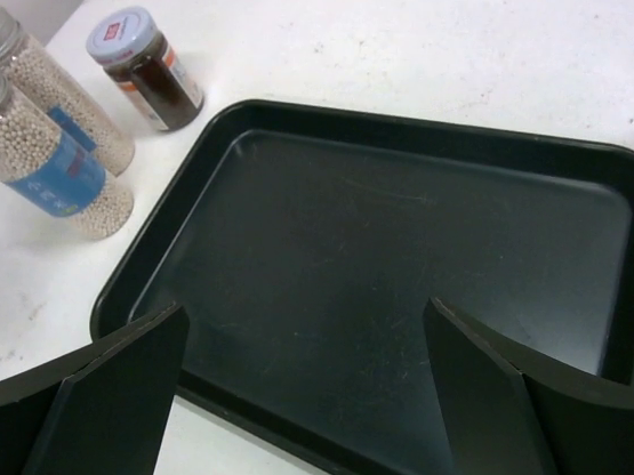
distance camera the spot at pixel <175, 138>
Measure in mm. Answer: 440 millimetres
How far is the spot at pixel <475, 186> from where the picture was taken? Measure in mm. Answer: 316 millimetres
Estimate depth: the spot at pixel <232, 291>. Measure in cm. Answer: 33.2 centimetres
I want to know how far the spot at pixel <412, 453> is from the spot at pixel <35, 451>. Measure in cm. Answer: 21.8 centimetres
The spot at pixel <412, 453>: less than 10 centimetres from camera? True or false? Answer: false
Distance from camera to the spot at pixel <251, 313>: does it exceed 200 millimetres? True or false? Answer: true
